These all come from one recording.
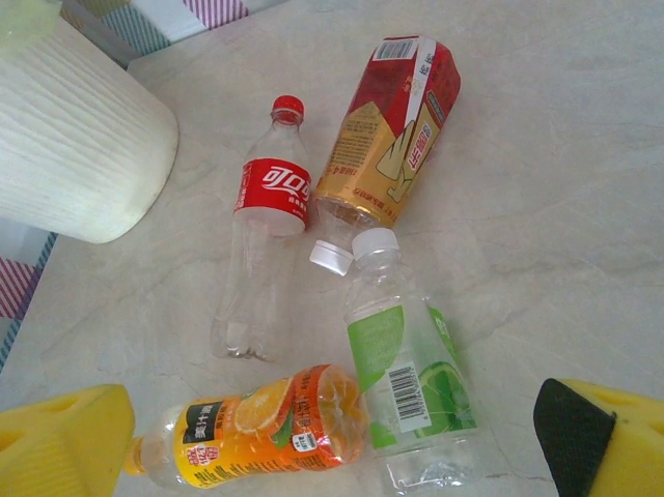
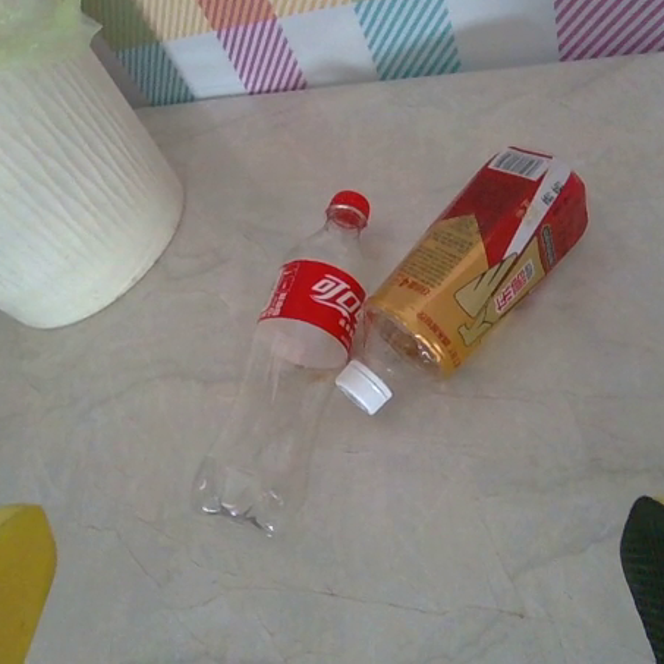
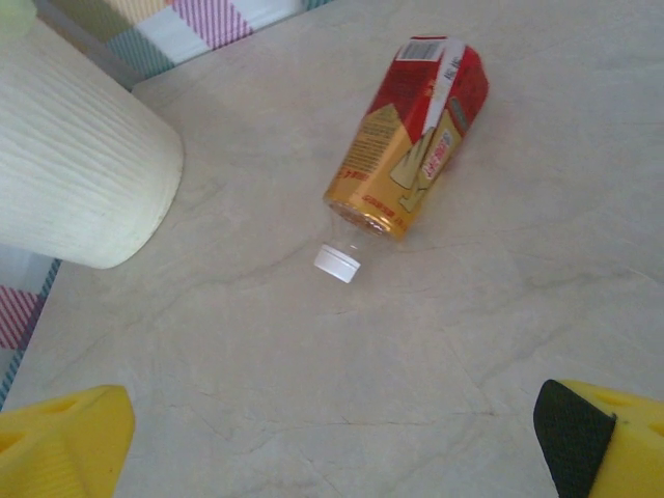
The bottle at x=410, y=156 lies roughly 8.2 inches from the fingertips.
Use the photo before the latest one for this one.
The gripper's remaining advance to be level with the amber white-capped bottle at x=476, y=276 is 8.9 inches.
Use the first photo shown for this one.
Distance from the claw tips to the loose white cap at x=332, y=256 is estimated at 8.1 inches.
